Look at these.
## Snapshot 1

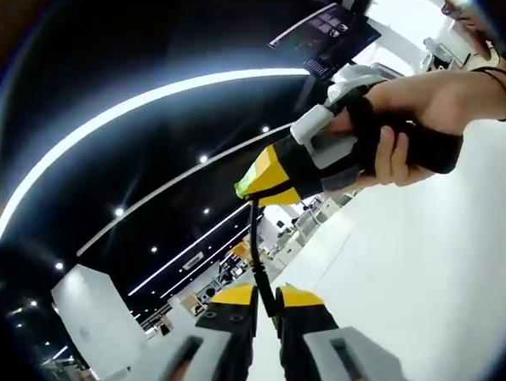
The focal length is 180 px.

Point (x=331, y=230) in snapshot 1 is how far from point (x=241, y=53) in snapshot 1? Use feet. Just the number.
8
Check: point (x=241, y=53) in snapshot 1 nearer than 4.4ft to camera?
no
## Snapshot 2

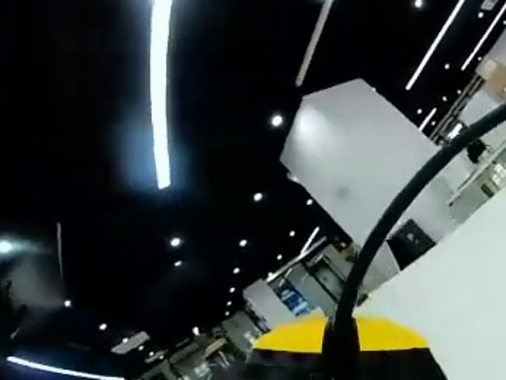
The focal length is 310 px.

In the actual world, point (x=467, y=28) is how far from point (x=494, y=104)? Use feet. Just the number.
11
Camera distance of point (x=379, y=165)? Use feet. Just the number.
9
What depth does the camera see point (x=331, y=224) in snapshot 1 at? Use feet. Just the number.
3
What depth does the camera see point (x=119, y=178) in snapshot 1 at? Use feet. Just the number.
7
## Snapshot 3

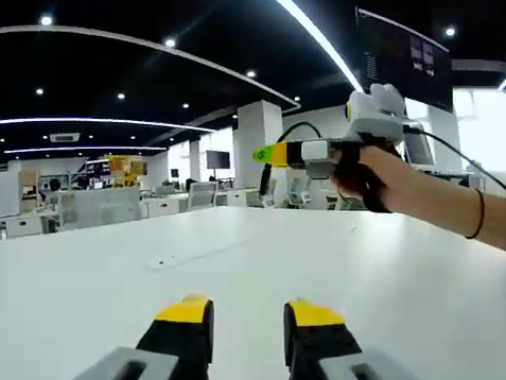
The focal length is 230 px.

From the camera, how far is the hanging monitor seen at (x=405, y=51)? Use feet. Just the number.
2
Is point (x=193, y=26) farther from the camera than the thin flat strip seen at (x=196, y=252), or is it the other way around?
point (x=193, y=26)
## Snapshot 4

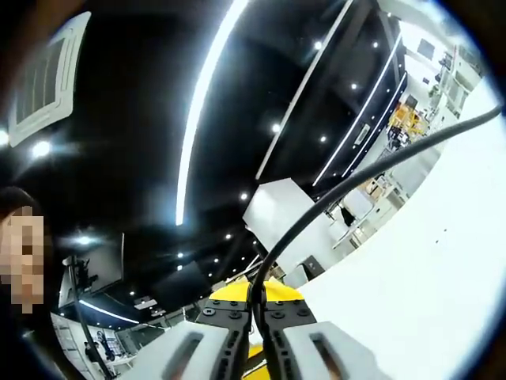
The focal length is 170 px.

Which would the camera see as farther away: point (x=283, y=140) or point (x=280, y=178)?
point (x=280, y=178)
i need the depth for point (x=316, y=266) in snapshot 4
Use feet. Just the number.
8
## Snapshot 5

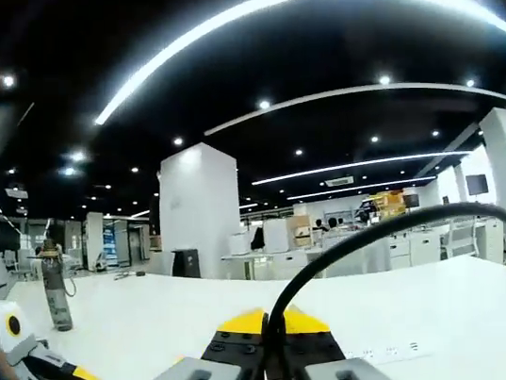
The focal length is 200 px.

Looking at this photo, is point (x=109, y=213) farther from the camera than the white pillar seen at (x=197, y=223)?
yes
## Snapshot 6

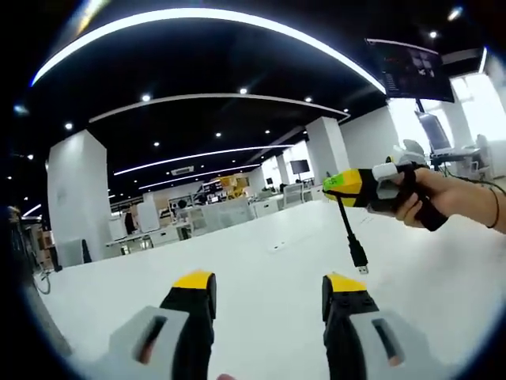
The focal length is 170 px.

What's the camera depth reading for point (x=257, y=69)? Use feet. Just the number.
7
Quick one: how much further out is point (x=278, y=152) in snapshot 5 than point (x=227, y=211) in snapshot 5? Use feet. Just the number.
3
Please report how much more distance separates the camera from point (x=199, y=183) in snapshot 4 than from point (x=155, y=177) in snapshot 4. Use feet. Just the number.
2
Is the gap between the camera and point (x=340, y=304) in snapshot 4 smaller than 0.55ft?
no
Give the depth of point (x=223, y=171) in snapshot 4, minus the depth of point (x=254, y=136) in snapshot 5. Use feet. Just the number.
-3
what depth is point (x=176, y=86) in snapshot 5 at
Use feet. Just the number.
7
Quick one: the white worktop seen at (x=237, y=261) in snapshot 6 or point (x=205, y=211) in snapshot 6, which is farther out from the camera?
point (x=205, y=211) in snapshot 6
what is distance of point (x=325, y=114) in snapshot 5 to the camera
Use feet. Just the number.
10
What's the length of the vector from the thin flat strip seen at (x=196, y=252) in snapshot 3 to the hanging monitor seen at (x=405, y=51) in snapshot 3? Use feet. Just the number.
4
